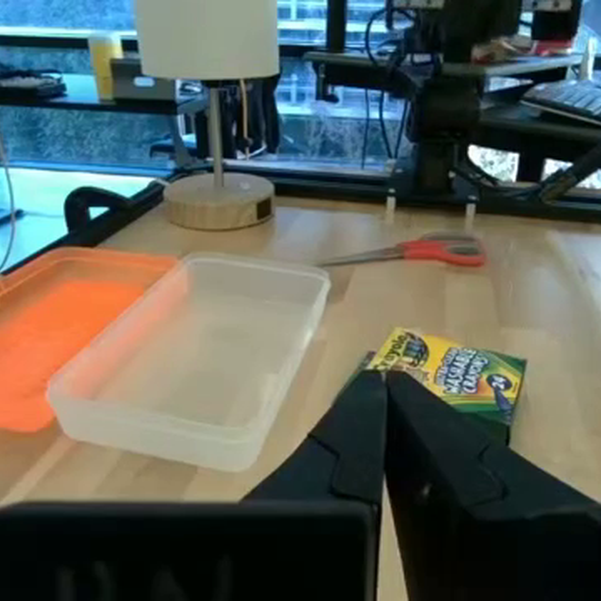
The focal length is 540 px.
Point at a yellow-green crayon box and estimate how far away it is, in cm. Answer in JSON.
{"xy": [473, 376], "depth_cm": 35.5}
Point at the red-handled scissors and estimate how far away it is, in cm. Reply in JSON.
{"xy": [454, 249], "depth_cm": 60.1}
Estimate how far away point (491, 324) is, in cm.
47.4
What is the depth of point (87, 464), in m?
0.316
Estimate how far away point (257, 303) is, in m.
0.488
